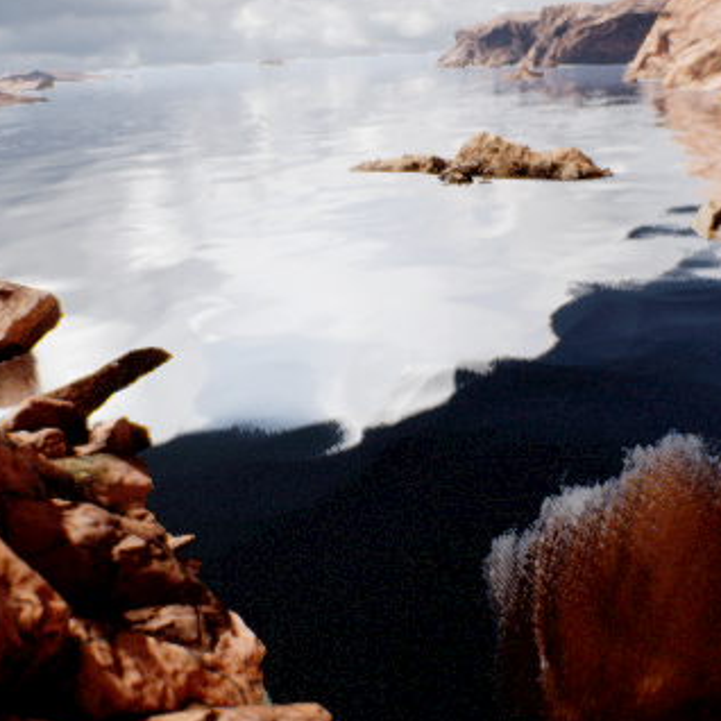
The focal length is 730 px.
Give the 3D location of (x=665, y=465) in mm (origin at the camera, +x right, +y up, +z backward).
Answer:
(6125, -2049, -14391)

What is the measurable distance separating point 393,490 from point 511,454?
8.76 feet

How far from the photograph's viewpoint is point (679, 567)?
11.9 metres

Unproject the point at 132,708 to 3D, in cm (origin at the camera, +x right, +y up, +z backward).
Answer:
(-249, -381, -888)

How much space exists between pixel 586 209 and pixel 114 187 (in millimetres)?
31982

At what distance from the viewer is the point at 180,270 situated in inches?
1169

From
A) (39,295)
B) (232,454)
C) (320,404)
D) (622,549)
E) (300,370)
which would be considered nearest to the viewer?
(622,549)

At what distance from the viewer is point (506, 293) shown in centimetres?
2426

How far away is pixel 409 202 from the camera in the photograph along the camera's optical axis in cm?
3851

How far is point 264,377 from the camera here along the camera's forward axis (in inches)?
783

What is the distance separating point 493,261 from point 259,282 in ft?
29.4

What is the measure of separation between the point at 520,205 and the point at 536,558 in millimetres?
26875

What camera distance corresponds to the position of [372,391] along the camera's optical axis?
18537 mm

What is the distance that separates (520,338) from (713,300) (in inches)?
268

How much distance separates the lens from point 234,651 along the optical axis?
10974 millimetres

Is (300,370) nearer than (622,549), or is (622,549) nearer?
(622,549)

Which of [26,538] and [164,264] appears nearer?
[26,538]

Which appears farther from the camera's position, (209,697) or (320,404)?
(320,404)

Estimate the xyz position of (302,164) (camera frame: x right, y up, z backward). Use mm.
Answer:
(-4222, 14863, -53435)

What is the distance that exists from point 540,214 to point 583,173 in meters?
8.75

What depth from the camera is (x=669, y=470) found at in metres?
14.2

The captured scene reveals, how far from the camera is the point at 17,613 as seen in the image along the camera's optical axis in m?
7.41

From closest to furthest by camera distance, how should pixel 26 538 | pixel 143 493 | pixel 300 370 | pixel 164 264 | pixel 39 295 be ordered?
pixel 26 538 → pixel 143 493 → pixel 300 370 → pixel 39 295 → pixel 164 264
